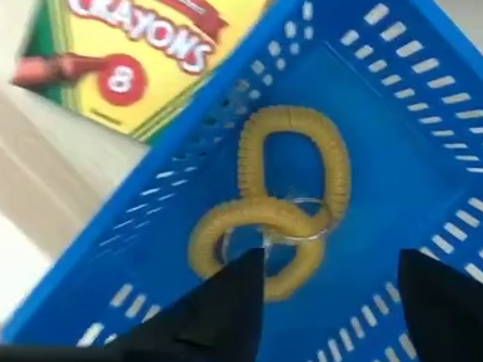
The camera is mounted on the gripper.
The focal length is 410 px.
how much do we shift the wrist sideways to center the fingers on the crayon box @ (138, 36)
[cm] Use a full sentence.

The horizontal offset in the image from the tool tip to the crayon box @ (138, 36) is 6.5 cm left.

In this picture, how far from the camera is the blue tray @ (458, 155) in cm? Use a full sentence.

Seen from the camera, the blue tray @ (458, 155) lies at a depth of 15.7 cm.

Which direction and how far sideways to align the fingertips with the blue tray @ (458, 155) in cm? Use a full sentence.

Relative to the jaws, the side-to-side position of the blue tray @ (458, 155) is 5.3 cm right.

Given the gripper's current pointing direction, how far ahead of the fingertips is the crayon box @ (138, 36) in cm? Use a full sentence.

In the pointing direction, the distance still to close between the jaws and the crayon box @ (138, 36) is 5.6 cm.

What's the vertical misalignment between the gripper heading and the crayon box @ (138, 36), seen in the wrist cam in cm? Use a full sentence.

Seen from the wrist camera, the crayon box @ (138, 36) sits off the gripper axis vertically, at 5.8 cm up.

